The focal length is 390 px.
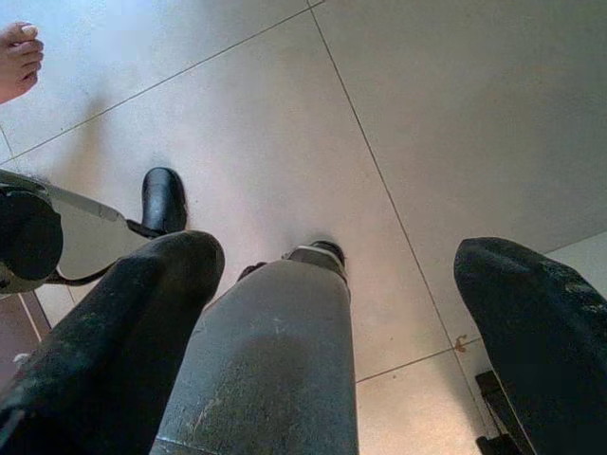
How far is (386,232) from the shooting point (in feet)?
2.025

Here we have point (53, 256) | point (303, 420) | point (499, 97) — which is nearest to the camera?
point (303, 420)

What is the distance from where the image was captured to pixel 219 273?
0.357ft

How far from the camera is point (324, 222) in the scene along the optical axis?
62.5cm

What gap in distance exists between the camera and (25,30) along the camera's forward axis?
0.559 meters

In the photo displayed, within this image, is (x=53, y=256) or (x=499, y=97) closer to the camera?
(x=53, y=256)

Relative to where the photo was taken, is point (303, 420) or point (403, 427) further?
point (403, 427)

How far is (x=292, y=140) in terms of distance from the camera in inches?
24.03

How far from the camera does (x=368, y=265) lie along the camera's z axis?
0.629m

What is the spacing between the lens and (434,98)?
0.576m

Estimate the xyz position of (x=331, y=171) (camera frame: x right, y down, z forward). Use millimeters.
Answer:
(44, -82, 612)

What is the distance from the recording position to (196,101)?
624mm

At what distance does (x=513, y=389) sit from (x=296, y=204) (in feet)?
1.814

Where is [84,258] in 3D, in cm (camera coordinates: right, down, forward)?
(-20.8, 3.4, 36.4)

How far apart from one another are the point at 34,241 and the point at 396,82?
504 mm

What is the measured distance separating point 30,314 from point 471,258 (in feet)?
2.545

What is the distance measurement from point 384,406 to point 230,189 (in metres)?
0.455

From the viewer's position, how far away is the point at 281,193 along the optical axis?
0.626 metres

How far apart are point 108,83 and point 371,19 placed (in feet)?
1.435

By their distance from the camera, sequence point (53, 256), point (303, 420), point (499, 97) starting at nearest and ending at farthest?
point (303, 420) < point (53, 256) < point (499, 97)

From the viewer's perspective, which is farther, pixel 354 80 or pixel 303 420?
pixel 354 80

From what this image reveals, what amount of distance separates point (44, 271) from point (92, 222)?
92 mm

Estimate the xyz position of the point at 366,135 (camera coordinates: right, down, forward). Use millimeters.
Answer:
(97, -136, 596)
